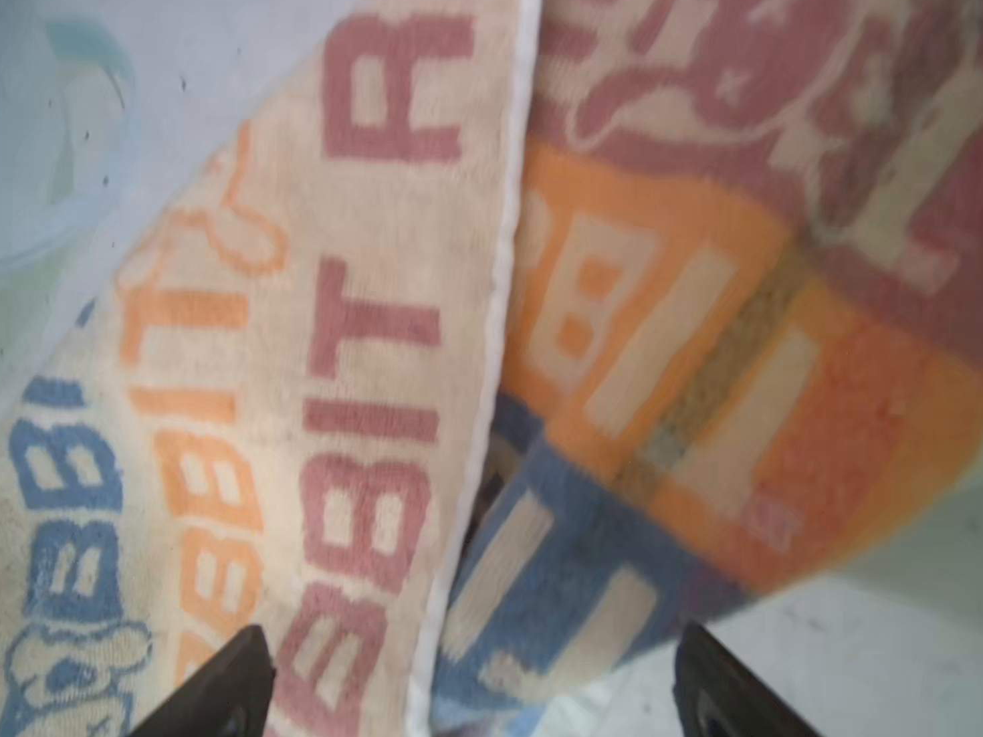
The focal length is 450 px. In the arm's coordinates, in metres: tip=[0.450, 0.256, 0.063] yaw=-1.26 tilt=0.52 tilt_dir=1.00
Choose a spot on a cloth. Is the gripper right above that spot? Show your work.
Cloth: pixel (231, 463)
Where the gripper would land: (515, 562)
Offset right in the picture ≈ -0.087 m
Offset up in the picture ≈ 0.026 m
Picture right, in the arm's axes = (cos(yaw), sin(yaw)) = (cos(-1.26), sin(-1.26)) = (0.306, -0.952)
Picture up, in the arm's axes = (-sin(yaw), cos(yaw)) = (0.952, 0.306)
Move = offset right * picture right + offset up * picture up = -0.087 * (0.306, -0.952) + 0.026 * (0.952, 0.306) = (-0.002, 0.091) m
Target = tip + move = (0.450, 0.256) + (-0.002, 0.091) = (0.448, 0.347) m
Length of the move = sqrt((-0.002)^2 + 0.091^2) = 0.091 m
Lined up (within 0.02 m)? 0.091 >= 0.02, so no
